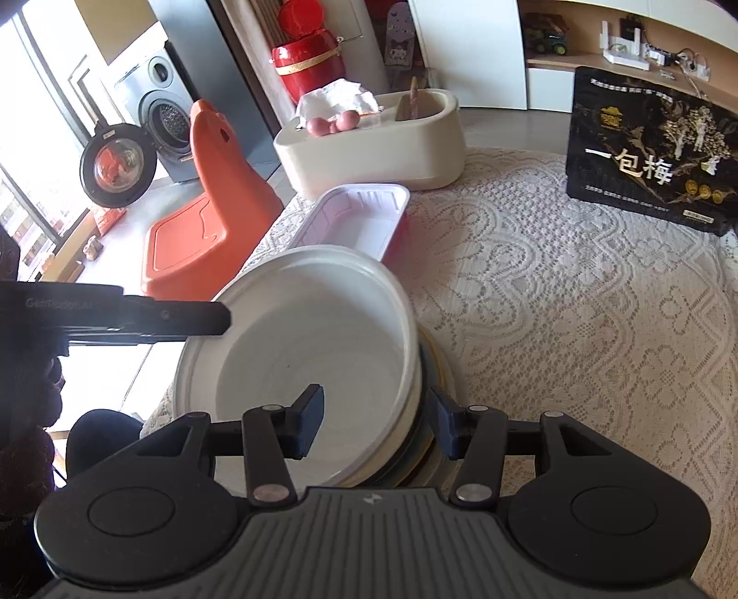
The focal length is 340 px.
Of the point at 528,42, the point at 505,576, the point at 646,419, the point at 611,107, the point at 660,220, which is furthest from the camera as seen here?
the point at 528,42

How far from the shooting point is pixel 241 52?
1.056 metres

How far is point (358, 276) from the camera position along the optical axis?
182mm

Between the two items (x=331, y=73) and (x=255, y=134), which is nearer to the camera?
(x=331, y=73)

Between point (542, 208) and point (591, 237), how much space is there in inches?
2.79

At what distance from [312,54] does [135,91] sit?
3.726 feet

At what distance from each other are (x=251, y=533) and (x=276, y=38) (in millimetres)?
1576

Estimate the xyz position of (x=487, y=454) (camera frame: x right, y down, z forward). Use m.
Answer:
(0.026, 0.032, 0.069)

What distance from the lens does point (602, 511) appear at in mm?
43

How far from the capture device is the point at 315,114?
0.407 meters

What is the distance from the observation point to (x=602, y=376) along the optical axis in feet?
0.773

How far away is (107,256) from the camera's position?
1730mm

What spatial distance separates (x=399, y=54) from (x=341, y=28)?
0.452m

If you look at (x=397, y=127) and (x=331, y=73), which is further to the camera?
(x=331, y=73)

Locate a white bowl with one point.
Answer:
[314,350]

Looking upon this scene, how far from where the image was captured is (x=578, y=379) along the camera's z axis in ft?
0.791

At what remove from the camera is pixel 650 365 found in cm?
22.3

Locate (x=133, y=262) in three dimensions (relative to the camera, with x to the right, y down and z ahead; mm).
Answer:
(-1310, -264, 1541)
